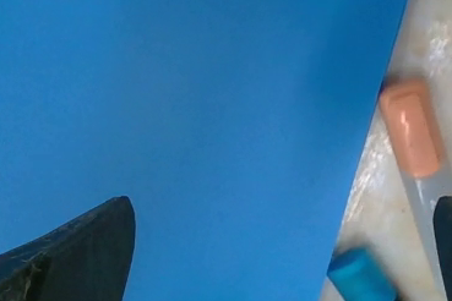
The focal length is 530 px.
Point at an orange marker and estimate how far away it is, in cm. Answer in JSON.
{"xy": [403, 102], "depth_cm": 24.7}
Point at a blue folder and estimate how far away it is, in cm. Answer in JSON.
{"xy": [71, 43], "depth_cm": 26.8}
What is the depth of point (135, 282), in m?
0.300
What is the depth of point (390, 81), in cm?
25.8
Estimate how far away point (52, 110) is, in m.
0.278
